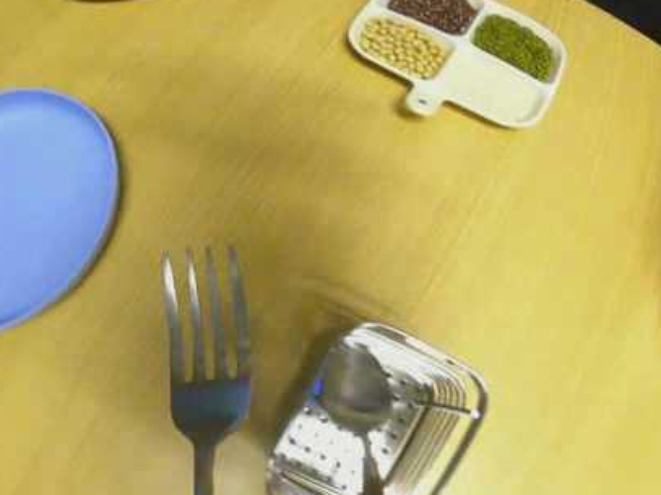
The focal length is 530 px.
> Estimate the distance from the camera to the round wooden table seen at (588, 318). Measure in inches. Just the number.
13.5
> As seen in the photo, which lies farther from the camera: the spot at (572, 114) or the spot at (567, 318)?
spot at (572, 114)
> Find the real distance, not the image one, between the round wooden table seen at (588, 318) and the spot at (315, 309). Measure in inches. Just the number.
7.6
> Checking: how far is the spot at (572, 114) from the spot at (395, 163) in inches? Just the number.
6.9
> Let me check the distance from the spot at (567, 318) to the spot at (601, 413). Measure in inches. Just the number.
3.0
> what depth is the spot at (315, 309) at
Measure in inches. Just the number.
12.8
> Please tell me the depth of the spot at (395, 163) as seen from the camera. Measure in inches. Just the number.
14.5
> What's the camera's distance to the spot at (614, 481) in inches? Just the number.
12.0
